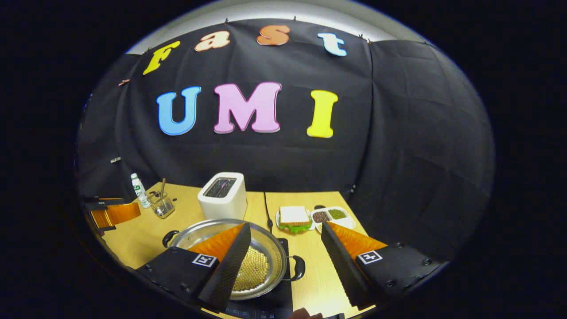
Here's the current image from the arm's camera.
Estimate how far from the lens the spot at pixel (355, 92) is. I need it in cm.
73.2

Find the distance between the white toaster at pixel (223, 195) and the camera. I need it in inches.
16.8

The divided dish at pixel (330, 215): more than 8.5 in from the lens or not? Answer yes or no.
yes

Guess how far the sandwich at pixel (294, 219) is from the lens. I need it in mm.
462

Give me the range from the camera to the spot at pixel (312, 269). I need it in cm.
28.7

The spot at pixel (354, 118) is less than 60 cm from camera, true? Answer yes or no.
no

